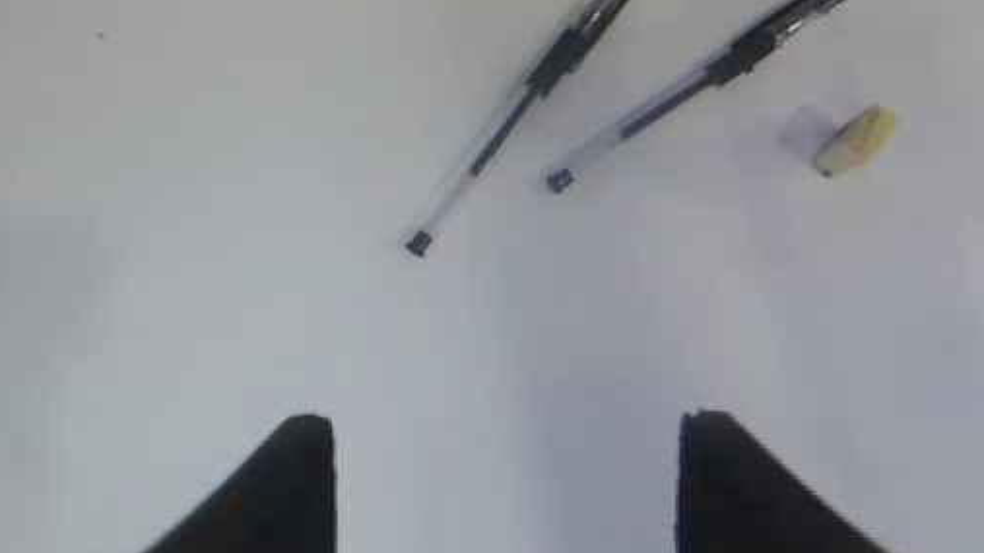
- If the pens seen at x=519, y=105 were nudged slightly rightward in the image, would it get farther sideways from the eraser seen at x=856, y=138?
- no
- To get the eraser seen at x=856, y=138 sliding toward the pens seen at x=519, y=105, which side of it do I hit, right or left, camera view?
- right
